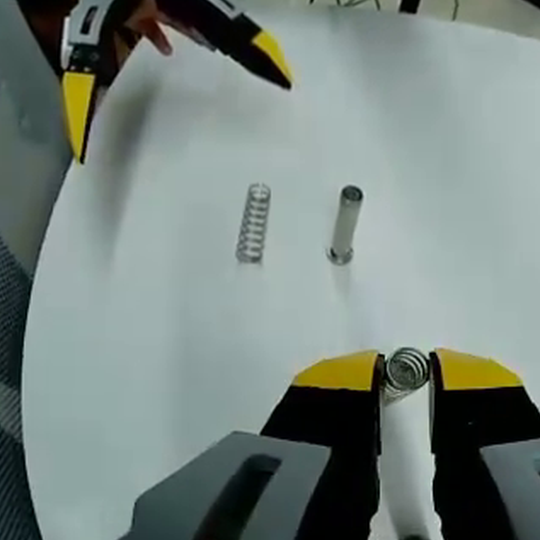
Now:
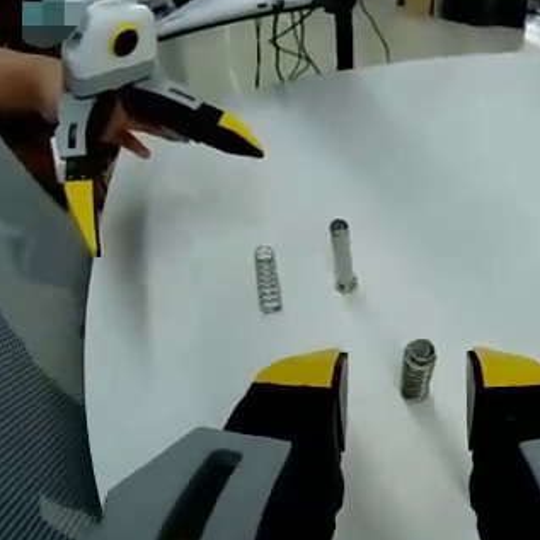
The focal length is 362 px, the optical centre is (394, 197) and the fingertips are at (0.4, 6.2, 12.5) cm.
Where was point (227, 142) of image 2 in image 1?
[256, 62]
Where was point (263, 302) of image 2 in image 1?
[242, 248]
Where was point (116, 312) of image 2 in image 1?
[88, 205]
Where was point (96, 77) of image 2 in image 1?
out of view
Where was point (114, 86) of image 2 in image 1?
out of view
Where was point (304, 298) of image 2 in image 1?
[288, 257]
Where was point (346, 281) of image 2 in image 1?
[341, 251]
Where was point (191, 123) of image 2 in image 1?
[223, 33]
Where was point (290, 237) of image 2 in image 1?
[294, 182]
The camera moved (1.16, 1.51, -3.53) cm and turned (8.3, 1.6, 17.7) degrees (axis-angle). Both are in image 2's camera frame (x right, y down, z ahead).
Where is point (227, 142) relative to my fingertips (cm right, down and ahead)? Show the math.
Same point in image 1: (256, 62)
Lens distortion: too large to triangulate
Depth: about 27.4 cm
Right of the camera: about -13.9 cm
Down from the camera: about -4.6 cm
From the fingertips = (right, down, depth) - fingertips = (-13.9, -4.6, 27.4) - (0.4, 6.2, 12.5) = (-14.3, -10.8, 14.9) cm
Between the fingers? no
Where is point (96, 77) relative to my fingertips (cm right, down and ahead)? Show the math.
Same point in image 1: out of view, so can't triangulate
Depth: about 17.8 cm
Right of the camera: about -21.0 cm
Down from the camera: about -8.4 cm
From the fingertips = (right, down, depth) - fingertips = (-21.0, -8.4, 17.8) - (0.4, 6.2, 12.5) = (-21.4, -14.6, 5.3) cm
Between the fingers? no
